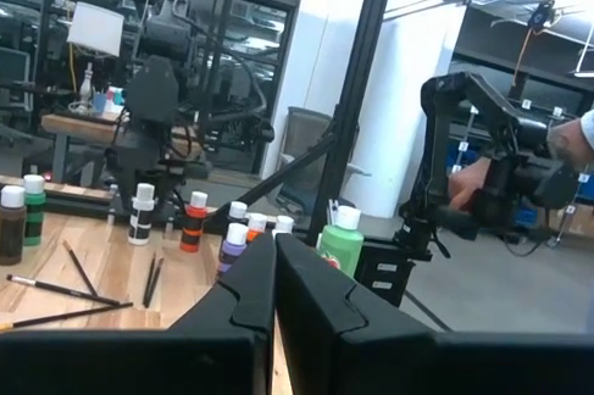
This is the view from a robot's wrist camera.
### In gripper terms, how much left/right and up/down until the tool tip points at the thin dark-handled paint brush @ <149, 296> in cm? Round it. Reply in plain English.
For the TCP to aim directly at the thin dark-handled paint brush @ <149, 296>, the required in-plane correction is 13 cm to the left and 26 cm down.

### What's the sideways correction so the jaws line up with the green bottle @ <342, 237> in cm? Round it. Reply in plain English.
Lining my fingers up with the green bottle @ <342, 237> takes a sideways move of 10 cm to the right.

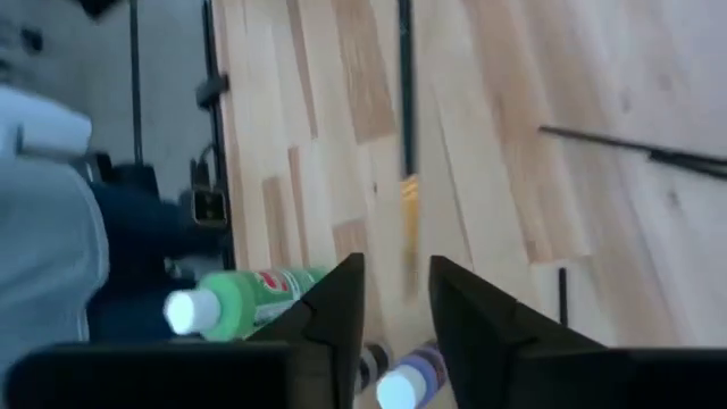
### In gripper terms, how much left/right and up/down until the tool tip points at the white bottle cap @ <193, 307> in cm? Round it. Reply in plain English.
For the TCP to aim directly at the white bottle cap @ <193, 307>, the required in-plane correction is 12 cm to the left and 9 cm down.

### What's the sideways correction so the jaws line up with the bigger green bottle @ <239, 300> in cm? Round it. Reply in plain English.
Lining my fingers up with the bigger green bottle @ <239, 300> takes a sideways move of 10 cm to the left.

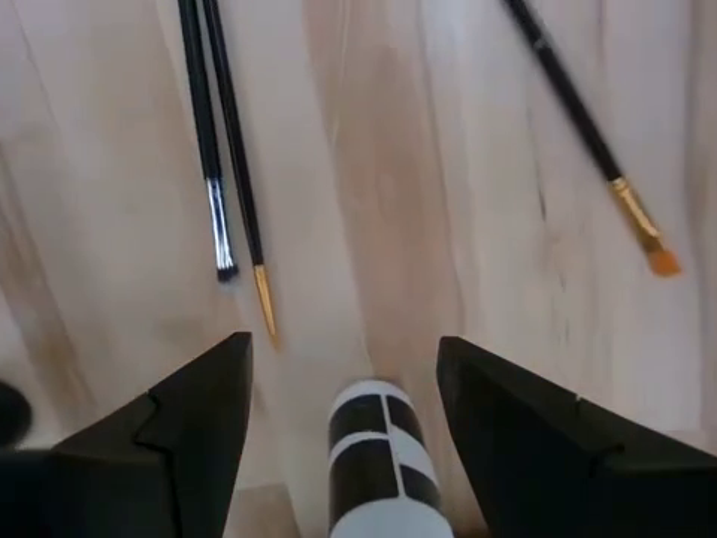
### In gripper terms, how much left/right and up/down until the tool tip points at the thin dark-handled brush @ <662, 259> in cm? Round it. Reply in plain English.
For the TCP to aim directly at the thin dark-handled brush @ <662, 259>, the required in-plane correction is 11 cm to the right and 0 cm up.

